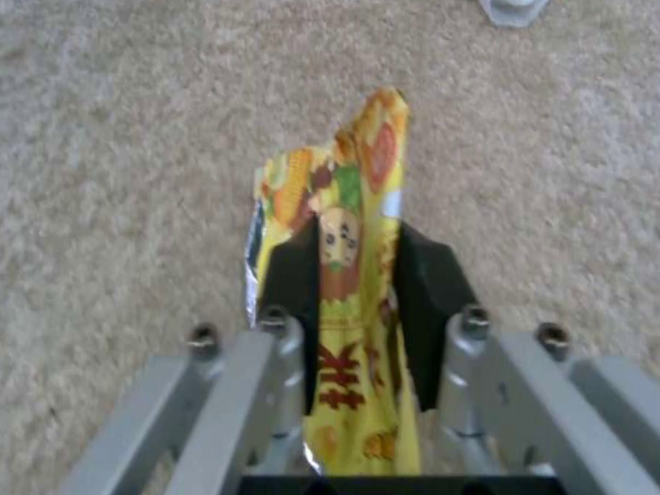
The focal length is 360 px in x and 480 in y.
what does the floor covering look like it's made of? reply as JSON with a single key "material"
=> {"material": "carpet"}
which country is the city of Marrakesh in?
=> Marrakesh is in Morocco.
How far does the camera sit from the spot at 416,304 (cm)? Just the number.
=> 9.9
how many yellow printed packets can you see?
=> just one
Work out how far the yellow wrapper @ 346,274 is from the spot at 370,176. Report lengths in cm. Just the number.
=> 2.8
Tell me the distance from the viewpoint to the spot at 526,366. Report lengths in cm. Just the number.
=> 6.7
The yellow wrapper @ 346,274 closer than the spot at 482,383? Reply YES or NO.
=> NO
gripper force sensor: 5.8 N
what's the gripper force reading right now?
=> 5.8 N
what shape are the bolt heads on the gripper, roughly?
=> The bolt heads look round.
